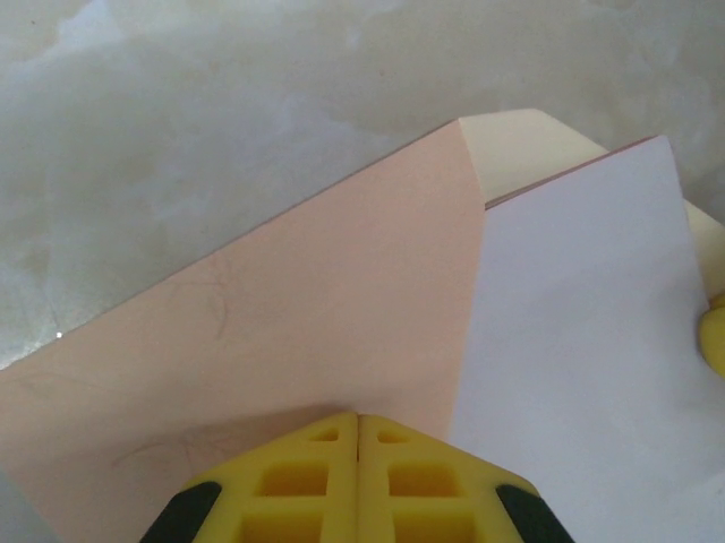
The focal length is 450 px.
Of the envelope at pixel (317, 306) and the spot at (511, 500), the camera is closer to the spot at (511, 500).
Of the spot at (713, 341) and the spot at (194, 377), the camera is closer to the spot at (194, 377).
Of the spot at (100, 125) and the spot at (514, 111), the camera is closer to the spot at (100, 125).
